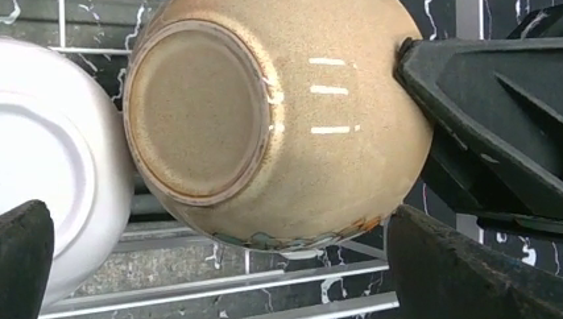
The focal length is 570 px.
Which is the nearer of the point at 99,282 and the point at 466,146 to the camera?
the point at 466,146

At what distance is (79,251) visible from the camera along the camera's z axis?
186mm

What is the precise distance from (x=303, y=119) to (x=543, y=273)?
7.8cm

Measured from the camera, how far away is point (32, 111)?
0.176 meters

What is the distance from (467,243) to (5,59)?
5.92 inches

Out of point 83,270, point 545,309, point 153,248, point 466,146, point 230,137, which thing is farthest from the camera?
point 153,248

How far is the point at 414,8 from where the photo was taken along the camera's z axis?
1.261 ft

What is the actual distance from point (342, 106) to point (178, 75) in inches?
1.96

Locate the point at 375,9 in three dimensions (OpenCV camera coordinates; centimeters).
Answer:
(2.8, -4.6, 17.6)

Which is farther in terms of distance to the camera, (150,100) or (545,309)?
(150,100)

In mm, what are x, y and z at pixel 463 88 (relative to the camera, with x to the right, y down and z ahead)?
(56, -22, 183)

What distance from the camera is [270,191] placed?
16.7 centimetres

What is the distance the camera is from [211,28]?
0.164 metres

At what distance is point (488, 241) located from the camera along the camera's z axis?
1.414 ft

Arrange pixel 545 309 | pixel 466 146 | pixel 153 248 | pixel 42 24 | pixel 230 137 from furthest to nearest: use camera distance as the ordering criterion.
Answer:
pixel 153 248 > pixel 42 24 > pixel 466 146 > pixel 230 137 > pixel 545 309

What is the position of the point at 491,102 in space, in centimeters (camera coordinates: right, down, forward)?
(6.6, -1.8, 18.8)

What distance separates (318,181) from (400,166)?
0.095 ft

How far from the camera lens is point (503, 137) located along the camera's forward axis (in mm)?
191

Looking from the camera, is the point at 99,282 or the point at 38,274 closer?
the point at 38,274

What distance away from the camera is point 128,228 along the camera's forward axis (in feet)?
0.952

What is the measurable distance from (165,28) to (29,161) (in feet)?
0.200

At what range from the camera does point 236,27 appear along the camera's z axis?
0.162 metres

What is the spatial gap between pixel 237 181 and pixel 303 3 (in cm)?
5.5
